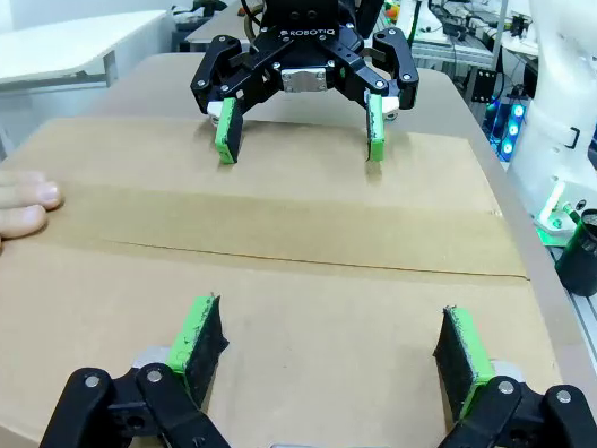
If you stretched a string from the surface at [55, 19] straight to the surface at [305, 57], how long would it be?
~2007 millimeters.

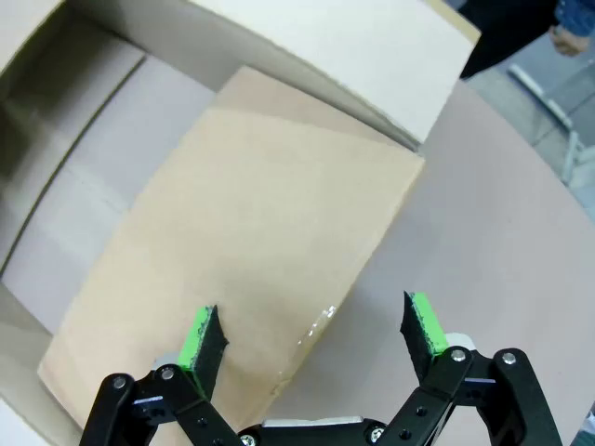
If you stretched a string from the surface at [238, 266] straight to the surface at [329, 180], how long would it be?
~59 millimeters.

